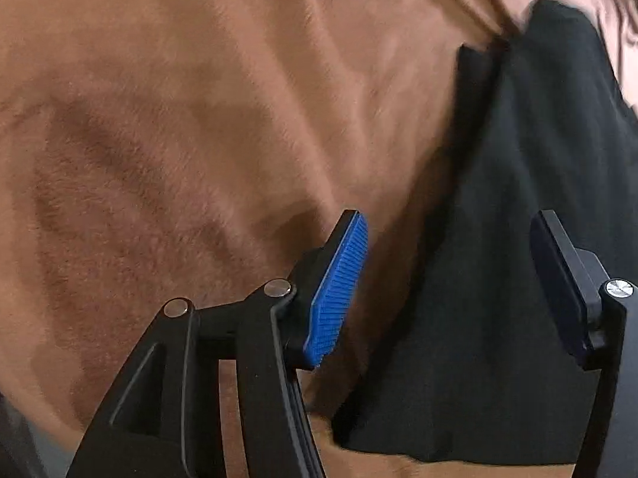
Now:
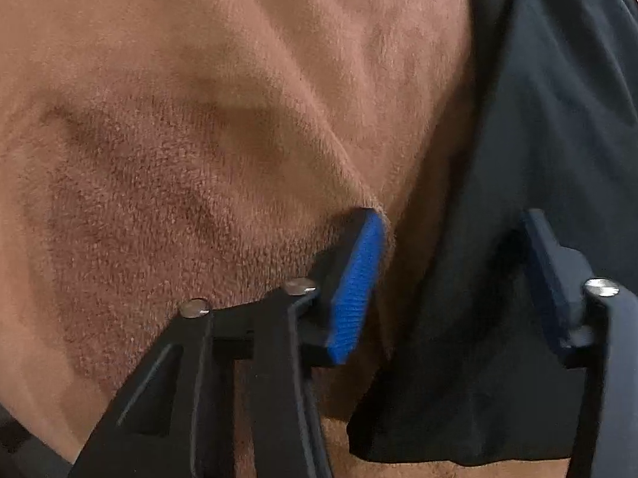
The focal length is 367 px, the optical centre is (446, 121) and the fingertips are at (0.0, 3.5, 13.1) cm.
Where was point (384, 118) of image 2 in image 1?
[373, 173]
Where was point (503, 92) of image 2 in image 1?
[482, 156]
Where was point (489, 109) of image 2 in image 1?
[467, 171]
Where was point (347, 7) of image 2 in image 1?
[351, 69]
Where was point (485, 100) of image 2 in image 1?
[460, 164]
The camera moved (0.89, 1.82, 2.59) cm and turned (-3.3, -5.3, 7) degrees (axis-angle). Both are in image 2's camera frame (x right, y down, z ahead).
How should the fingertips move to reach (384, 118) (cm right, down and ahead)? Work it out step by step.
Same point in image 1: (373, 173)
Lens distortion: small
Without the rotation = (373, 173) rotated by (3.3, 5.3, -7) degrees = (413, 157)
Parallax in y = 157 - 118 = 39 px
Pixels from centre = 157 - 121 = 36 px
Depth = (focal length * move down - pixels from centre * move ahead) / parallax = (367 * 1.82 - 36 * 2.59) / 39 = (667.94 - 93.24) / 39 = 574.7 / 39 = 14.7 cm
Right of the camera = (x - centre x) * depth / focal length = (384 - 446) * 14.7 / 367 = -2.5 cm
Down from the camera = (y - centre y) * depth / focal length = (118 - 121) * 14.7 / 367 = -0.1 cm
Offset = (right, down, depth) - fingertips = (-2.5, -0.1, 14.7) - (0.0, 3.5, 13.1) = (-2.5, -3.6, 1.6) cm
Between the fingers? no
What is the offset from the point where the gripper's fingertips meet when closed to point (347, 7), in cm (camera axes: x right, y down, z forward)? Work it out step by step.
Same point in image 1: (351, 69)
Lens distortion: too large to triangulate
Depth by eye ~ 14.8 cm
Right of the camera ~ -4.2 cm
Down from the camera ~ -4.9 cm
Offset = (right, down, depth) - fingertips = (-4.2, -4.9, 14.8) - (0.0, 3.5, 13.1) = (-4.2, -8.4, 1.7) cm
Between the fingers? no
